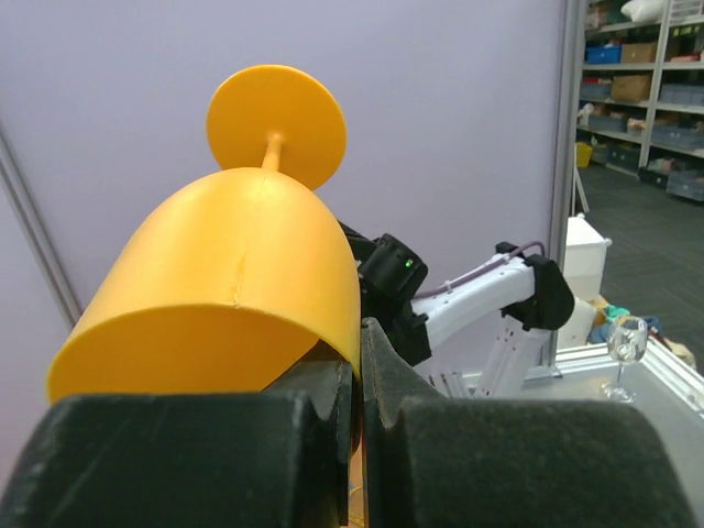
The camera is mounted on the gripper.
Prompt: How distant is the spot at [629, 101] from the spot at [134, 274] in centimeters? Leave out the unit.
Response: 632.8

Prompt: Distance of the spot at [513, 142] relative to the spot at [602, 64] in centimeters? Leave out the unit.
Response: 574.5

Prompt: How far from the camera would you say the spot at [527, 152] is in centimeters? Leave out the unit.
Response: 82.2

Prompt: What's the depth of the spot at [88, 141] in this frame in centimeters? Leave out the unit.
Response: 75.9

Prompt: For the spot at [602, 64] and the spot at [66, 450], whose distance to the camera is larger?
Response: spot at [602, 64]

